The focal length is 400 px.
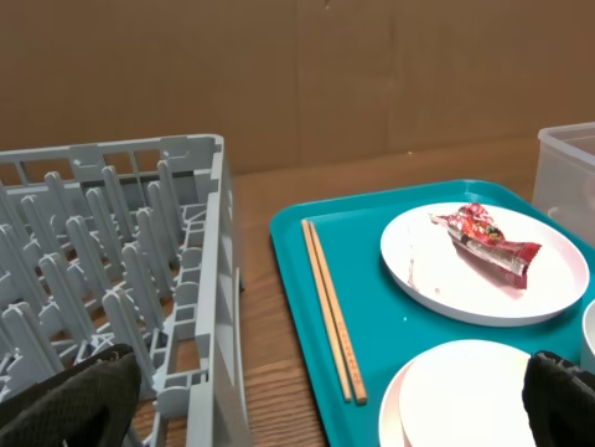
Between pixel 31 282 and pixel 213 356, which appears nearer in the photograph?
pixel 213 356

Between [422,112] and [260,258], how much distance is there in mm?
389

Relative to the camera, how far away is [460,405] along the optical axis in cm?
22.8

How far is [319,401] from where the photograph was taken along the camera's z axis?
25.5 cm

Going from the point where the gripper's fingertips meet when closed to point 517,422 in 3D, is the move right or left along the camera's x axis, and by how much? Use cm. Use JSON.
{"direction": "right", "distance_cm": 11.8}

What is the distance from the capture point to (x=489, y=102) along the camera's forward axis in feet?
2.16

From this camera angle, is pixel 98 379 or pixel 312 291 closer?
pixel 98 379

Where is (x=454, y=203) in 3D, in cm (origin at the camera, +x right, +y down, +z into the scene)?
(19.9, -2.6, 49.3)

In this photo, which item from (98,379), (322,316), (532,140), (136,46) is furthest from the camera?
(532,140)

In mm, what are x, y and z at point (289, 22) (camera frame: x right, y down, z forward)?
(-10, -265, 534)

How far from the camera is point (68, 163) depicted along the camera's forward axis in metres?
0.47

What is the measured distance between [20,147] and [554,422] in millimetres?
632

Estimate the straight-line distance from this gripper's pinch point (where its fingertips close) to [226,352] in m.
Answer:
0.15

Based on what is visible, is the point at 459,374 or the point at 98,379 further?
the point at 459,374

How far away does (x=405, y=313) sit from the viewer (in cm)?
33.5

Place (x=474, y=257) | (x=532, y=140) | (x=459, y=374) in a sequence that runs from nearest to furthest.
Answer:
(x=459, y=374) < (x=474, y=257) < (x=532, y=140)

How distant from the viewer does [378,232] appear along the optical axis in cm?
44.5

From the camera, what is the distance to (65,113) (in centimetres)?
53.5

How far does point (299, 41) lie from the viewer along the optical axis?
54.8 centimetres

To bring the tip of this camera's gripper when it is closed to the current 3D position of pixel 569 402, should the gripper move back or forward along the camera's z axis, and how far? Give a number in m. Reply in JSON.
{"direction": "back", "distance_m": 0.021}

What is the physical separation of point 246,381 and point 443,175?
0.42 meters

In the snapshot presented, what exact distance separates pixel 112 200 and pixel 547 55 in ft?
2.28

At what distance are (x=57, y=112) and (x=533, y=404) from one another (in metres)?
0.60

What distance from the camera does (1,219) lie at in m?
0.45

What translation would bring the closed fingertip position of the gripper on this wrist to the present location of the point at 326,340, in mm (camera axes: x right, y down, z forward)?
(16, 58, 219)

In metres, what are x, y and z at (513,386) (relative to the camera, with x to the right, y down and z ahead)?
(0.128, 0.096, 0.225)

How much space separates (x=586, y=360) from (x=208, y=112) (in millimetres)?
511
